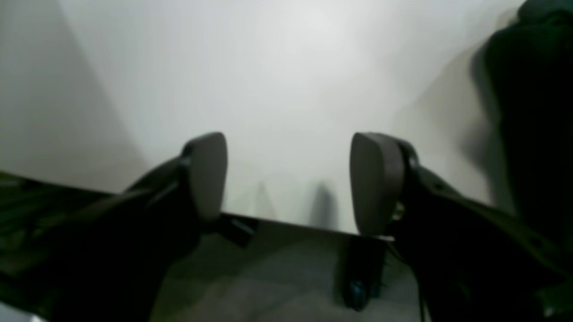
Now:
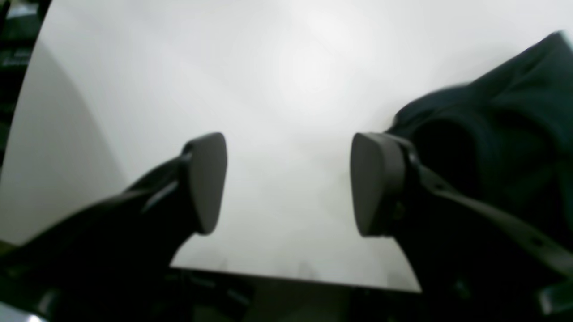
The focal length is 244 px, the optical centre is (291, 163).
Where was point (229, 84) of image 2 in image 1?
out of view
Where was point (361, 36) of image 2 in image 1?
out of view
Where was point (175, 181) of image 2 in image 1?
on the gripper
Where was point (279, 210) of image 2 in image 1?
[319, 141]
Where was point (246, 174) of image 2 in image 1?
[276, 84]
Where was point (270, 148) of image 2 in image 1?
[313, 46]
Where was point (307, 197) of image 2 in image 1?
[362, 124]
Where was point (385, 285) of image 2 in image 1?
hidden
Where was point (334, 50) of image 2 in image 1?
out of view
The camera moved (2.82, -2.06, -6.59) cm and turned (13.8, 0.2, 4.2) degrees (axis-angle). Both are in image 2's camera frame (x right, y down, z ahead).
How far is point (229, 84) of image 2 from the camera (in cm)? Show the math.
Match in image 1: out of view, so can't triangulate
Depth ≈ 23.2 cm
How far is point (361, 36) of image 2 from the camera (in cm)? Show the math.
Match in image 1: out of view, so can't triangulate
Depth ≈ 24.0 cm
